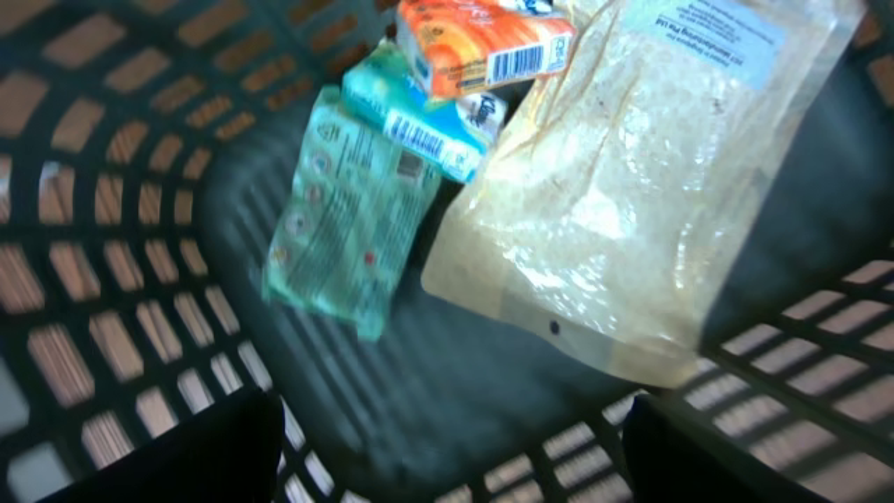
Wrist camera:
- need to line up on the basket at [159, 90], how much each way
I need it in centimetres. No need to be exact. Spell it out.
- Left by twelve centimetres, up by five centimetres.
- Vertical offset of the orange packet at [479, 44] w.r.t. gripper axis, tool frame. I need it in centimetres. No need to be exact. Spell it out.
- Up by seven centimetres.
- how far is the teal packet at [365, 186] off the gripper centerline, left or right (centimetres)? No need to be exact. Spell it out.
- Left by four centimetres.
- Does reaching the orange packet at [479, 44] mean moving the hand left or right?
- Right.
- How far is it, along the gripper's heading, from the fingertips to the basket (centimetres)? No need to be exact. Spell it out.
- Thirteen centimetres.
